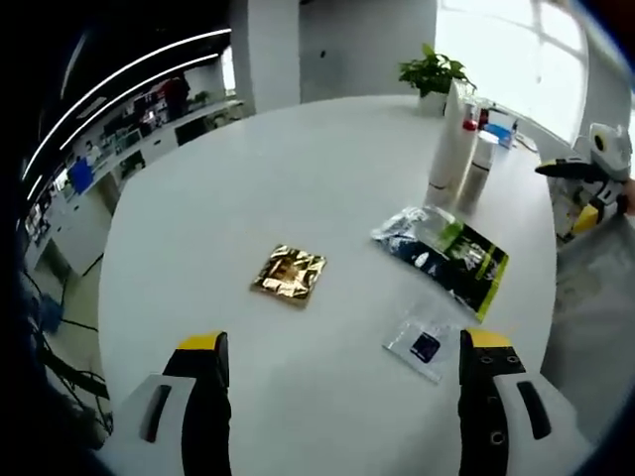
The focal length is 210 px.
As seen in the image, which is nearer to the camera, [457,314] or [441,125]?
[457,314]

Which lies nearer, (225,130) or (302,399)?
(302,399)

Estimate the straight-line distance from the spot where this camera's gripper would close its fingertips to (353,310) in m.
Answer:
0.062

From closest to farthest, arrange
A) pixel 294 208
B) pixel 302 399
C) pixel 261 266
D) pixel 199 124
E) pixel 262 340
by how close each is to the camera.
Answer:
pixel 302 399, pixel 262 340, pixel 261 266, pixel 294 208, pixel 199 124

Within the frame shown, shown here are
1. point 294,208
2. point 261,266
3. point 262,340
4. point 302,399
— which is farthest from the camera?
point 294,208

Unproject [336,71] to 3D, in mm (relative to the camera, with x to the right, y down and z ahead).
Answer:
(-16, -2370, 2161)

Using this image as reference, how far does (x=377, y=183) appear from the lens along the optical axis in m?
0.325

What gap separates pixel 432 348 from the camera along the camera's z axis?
153 mm

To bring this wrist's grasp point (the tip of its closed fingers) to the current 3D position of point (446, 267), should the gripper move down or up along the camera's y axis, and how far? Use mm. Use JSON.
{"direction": "up", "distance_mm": 26}

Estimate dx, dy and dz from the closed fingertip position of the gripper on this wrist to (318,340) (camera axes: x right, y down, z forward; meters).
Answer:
(-0.013, 0.030, 0.040)

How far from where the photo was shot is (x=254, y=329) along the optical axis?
16.9cm

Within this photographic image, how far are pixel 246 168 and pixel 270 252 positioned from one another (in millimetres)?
254

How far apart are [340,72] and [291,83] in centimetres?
69.4

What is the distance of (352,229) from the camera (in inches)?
9.97

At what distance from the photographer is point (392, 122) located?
0.619 meters

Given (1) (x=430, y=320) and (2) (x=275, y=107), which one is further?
(2) (x=275, y=107)

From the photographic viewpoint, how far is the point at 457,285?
192 millimetres

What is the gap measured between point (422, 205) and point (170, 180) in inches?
22.87

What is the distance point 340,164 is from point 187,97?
11.968ft

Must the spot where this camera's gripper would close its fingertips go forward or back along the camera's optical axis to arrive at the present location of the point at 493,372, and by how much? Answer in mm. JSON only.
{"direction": "back", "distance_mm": 66}

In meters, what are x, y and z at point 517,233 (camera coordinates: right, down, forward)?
(0.288, -0.018, 0.246)

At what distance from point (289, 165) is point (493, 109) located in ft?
4.882

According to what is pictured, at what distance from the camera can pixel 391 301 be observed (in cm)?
18.8

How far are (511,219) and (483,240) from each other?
0.383 ft

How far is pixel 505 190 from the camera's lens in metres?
0.334

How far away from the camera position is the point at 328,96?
2.526 m

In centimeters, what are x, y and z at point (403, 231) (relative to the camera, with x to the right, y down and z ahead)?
(7.9, -1.6, 24.8)
